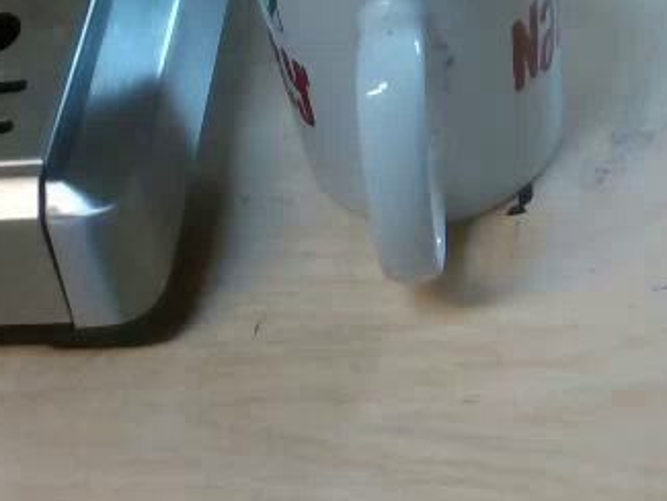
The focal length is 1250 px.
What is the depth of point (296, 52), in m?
0.33
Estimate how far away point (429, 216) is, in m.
0.31
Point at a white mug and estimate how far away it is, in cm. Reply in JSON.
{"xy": [409, 9], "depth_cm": 30.1}
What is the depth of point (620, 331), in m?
0.34
